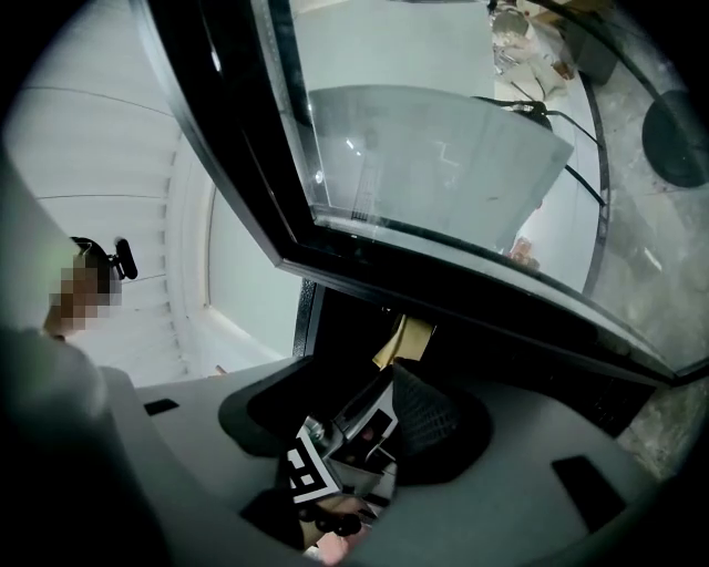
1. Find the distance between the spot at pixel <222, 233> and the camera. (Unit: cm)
110 cm.
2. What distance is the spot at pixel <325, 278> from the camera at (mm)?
106 mm.
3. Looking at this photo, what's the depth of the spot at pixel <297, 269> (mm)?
111 mm.
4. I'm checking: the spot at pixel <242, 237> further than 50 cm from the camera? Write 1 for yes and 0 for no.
1
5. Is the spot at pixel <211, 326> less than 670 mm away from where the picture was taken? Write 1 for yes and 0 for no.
0
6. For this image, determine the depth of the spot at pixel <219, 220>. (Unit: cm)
109 cm.
